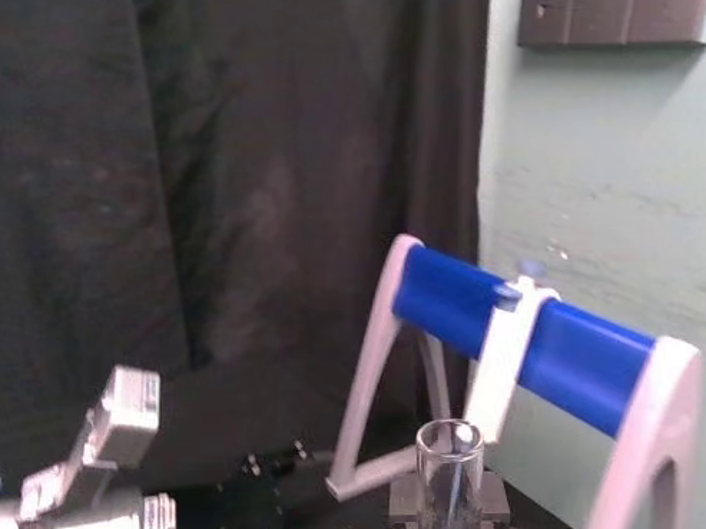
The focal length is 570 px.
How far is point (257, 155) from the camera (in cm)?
75.5
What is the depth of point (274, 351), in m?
0.884
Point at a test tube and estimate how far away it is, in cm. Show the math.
Pixel: (450, 465)
Edges: (418, 512), (480, 512)
Apparent span = 480 - 418 = 62 px
Physical span ≈ 1.6 cm
Depth = focal length · physical span / apparent span = 570 · 1.6 / 62 = 14.7 cm
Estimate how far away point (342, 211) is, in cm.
85.3
